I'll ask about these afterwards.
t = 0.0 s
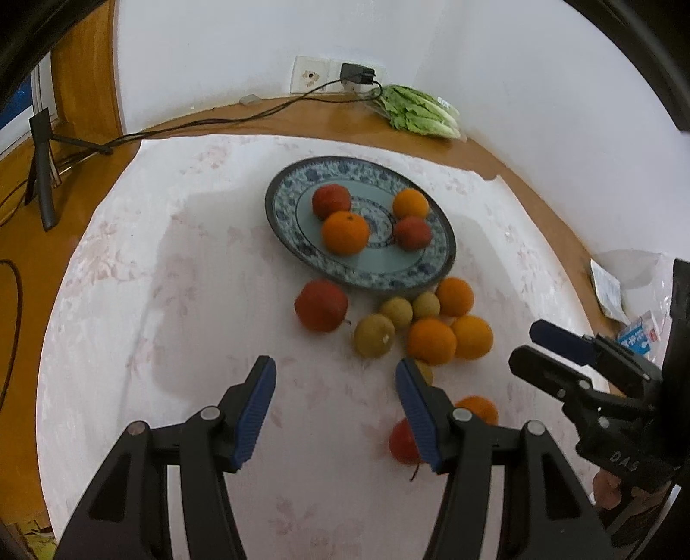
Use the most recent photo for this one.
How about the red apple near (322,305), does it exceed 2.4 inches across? No
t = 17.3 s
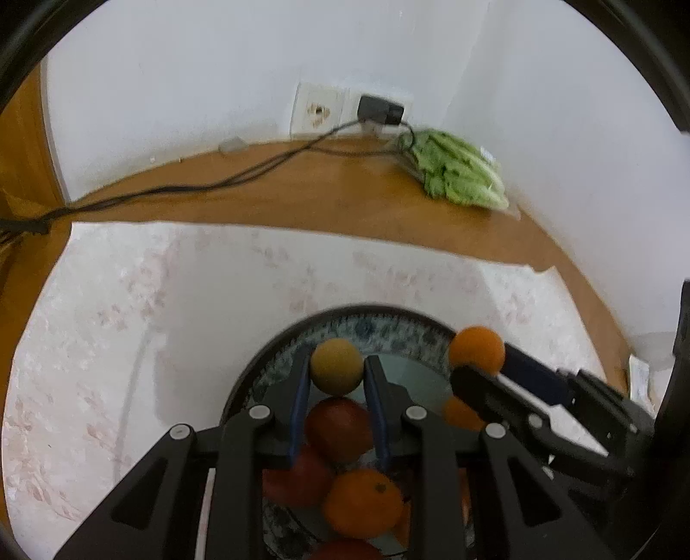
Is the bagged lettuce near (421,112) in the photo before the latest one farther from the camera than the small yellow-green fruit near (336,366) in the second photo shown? Yes
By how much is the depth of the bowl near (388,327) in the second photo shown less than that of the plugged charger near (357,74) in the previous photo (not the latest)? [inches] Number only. 9.5
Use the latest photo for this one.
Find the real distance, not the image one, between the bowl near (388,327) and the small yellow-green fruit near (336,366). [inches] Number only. 2.5
